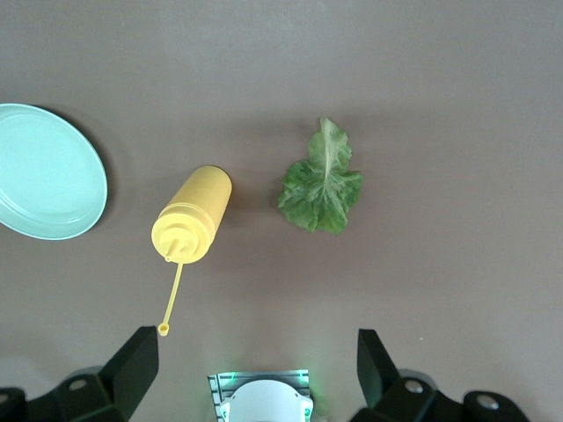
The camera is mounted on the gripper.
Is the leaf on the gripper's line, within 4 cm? No
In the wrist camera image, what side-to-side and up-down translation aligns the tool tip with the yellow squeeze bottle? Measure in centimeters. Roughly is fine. Left by 9 cm / up by 2 cm
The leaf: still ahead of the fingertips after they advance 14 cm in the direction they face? Yes
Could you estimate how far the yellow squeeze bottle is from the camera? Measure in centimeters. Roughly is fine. Approx. 34 cm
